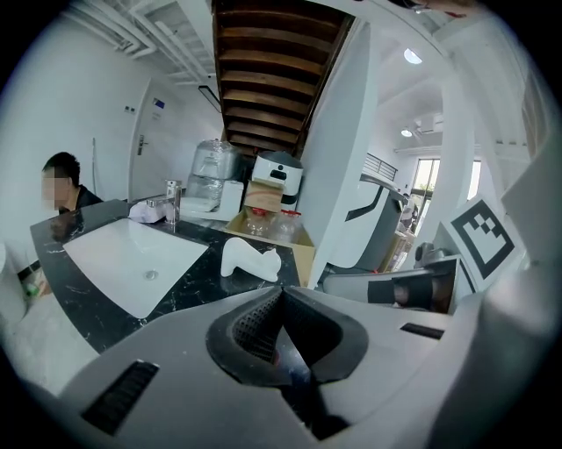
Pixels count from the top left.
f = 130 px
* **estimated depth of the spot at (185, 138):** 2.31 m
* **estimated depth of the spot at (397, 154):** 4.45 m
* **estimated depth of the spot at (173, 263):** 0.28 m
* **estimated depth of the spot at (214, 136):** 3.26 m
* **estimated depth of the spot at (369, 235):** 1.03 m
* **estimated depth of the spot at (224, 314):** 0.06 m
